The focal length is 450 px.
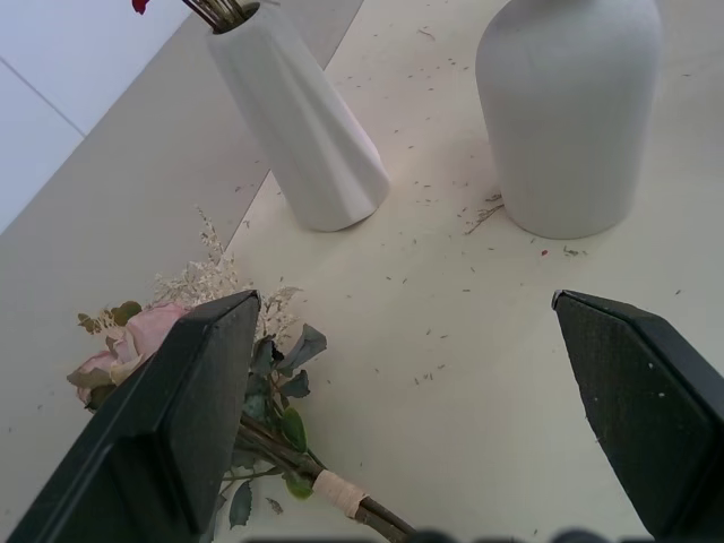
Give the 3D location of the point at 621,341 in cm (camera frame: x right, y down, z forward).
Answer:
(4.6, 1.2, 7.8)

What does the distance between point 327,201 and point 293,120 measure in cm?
6.2

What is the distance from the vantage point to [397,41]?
0.460m

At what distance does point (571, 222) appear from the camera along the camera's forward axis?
0.805ft

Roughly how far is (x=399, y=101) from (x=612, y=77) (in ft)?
0.777

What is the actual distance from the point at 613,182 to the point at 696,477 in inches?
7.93

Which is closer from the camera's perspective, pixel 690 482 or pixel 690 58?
pixel 690 482

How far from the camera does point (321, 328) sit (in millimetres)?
292

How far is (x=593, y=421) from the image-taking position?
0.090m

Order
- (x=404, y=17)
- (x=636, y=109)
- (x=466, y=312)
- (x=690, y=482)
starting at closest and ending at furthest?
1. (x=690, y=482)
2. (x=636, y=109)
3. (x=466, y=312)
4. (x=404, y=17)

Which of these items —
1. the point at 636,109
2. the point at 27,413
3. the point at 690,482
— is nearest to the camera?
the point at 690,482

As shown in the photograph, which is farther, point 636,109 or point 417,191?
point 417,191

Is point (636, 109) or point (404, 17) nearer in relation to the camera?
point (636, 109)

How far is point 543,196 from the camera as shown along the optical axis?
23.4 cm

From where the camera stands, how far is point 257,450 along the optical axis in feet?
0.780

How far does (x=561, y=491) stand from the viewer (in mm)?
191

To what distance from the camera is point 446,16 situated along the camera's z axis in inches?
17.73

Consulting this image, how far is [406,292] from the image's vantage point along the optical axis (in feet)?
0.926

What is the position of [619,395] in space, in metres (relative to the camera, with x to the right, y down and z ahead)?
(0.046, 0.022, 0.079)

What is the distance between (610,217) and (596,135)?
6.1 cm

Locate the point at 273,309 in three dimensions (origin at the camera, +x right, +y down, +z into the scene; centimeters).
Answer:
(-6.1, 2.4, 31.0)

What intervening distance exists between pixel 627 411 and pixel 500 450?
0.480ft
